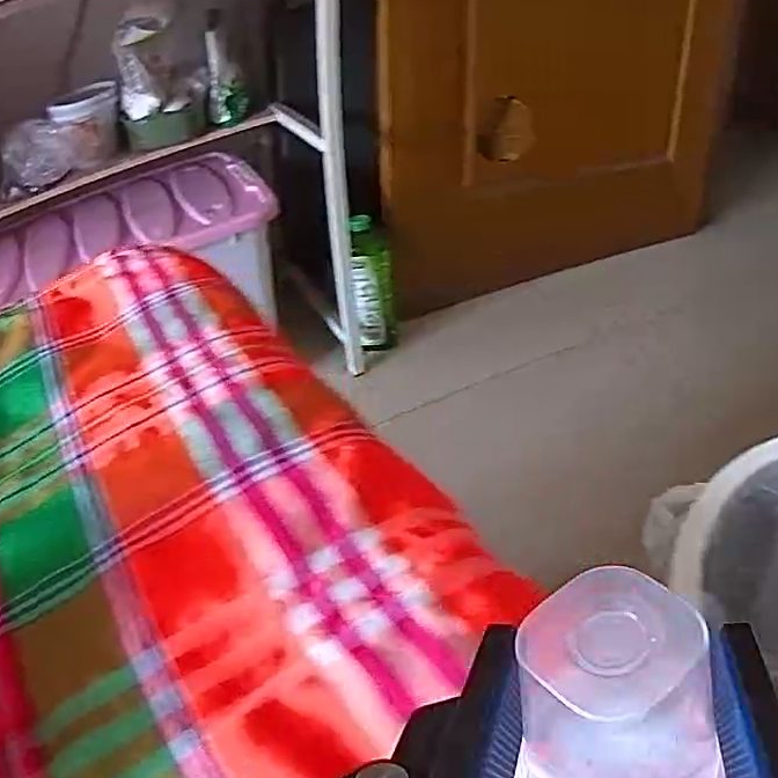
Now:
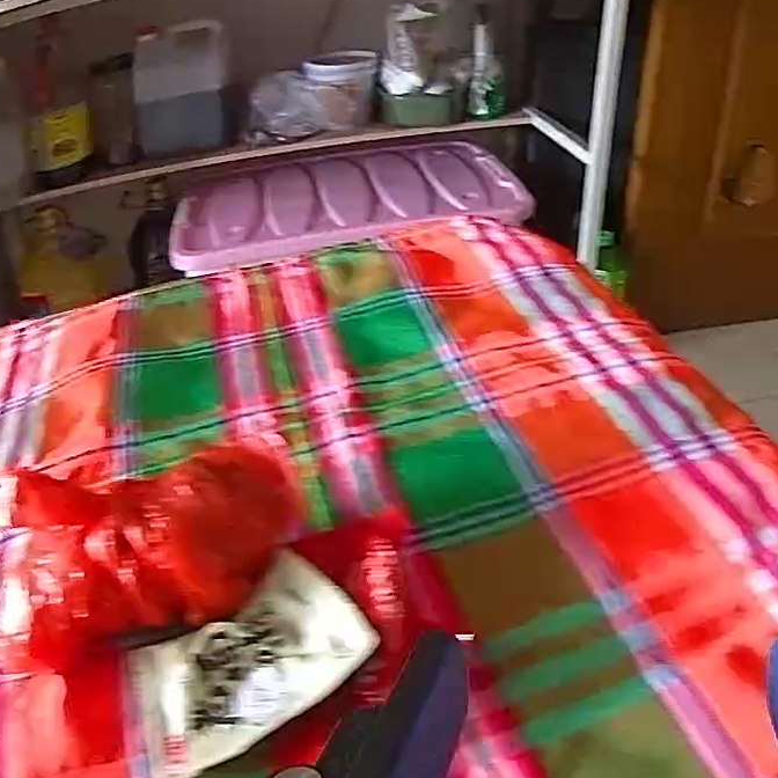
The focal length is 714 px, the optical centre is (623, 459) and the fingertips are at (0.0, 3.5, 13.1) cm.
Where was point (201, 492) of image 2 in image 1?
out of view
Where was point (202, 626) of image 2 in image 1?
out of view
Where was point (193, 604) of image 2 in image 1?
out of view
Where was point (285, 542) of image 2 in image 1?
out of view
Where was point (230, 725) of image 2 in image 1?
out of view
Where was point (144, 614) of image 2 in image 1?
out of view
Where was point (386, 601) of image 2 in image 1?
out of view
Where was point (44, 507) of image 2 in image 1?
out of view
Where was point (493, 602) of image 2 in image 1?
[53, 677]
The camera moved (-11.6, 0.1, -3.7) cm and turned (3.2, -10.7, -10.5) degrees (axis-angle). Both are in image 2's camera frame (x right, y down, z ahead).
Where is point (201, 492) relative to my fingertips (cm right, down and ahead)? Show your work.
Match in image 1: out of view, so can't triangulate
Depth by eye ≈ 18.5 cm
Right of the camera ≈ -12.5 cm
Down from the camera ≈ 1.0 cm
Offset = (right, down, depth) - fingertips = (-12.5, 1.0, 18.5) - (0.0, 3.5, 13.1) = (-12.5, -2.5, 5.4) cm
Is that point where the fingertips would close? no
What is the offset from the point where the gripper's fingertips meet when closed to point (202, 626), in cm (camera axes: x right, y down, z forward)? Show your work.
Match in image 1: out of view, so can't triangulate
Depth by eye ≈ 18.9 cm
Right of the camera ≈ -13.1 cm
Down from the camera ≈ 5.2 cm
Offset = (right, down, depth) - fingertips = (-13.1, 5.2, 18.9) - (0.0, 3.5, 13.1) = (-13.1, 1.7, 5.8) cm
Is that point where the fingertips would close? no
